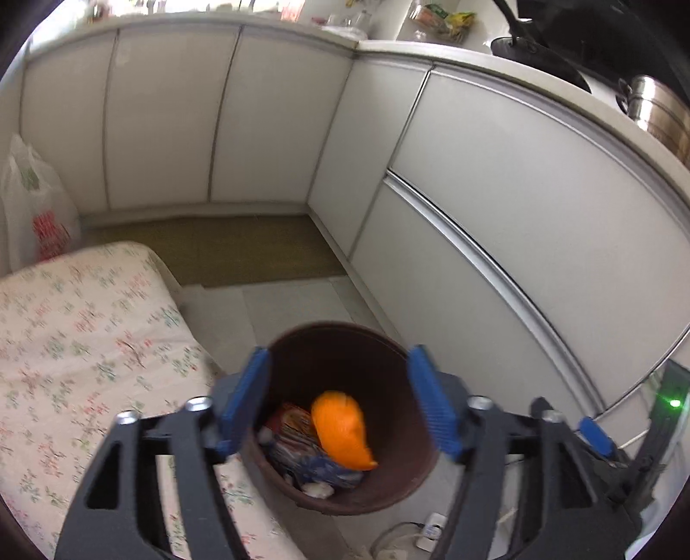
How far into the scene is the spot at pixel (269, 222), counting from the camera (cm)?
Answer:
102.4 centimetres
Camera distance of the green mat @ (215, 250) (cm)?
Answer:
82.0 centimetres
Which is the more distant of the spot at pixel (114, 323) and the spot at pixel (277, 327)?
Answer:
The spot at pixel (277, 327)
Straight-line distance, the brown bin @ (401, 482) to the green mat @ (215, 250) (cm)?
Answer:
83.3 centimetres
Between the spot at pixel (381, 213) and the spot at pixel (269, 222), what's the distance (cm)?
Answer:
52.1 centimetres
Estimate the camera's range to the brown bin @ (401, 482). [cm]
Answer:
25.6 centimetres
